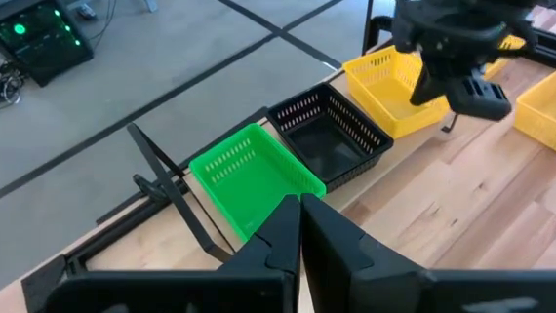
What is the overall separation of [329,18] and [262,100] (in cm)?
99.1

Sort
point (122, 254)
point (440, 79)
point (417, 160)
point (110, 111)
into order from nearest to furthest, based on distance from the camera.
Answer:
point (440, 79) → point (122, 254) → point (417, 160) → point (110, 111)

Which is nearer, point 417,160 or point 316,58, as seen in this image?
point 417,160

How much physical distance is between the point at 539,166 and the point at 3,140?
2711mm

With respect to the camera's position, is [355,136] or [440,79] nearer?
[440,79]

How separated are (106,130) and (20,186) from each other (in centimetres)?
56.0

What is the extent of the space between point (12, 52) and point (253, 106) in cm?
181.6

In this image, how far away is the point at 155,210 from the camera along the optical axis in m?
0.504

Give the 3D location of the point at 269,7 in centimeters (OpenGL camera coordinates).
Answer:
(-7.2, 125.2, -262.5)

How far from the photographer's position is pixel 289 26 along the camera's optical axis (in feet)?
7.857

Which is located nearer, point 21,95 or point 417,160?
point 417,160

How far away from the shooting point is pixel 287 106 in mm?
488

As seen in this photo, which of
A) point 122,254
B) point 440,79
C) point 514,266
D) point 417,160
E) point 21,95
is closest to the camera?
point 440,79

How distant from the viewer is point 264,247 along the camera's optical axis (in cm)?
6.8

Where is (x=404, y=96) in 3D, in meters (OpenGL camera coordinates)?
(0.213, 0.102, -0.538)

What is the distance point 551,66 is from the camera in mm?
611

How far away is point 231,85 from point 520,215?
1.814m

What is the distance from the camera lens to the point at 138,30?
105.45 inches

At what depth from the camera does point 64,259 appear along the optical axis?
1.491 ft

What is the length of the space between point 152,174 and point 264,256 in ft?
5.745

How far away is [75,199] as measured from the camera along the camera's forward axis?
5.395 feet

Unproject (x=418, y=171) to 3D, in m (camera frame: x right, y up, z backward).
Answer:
(0.222, -0.023, -0.503)

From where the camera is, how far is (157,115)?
196.6 cm
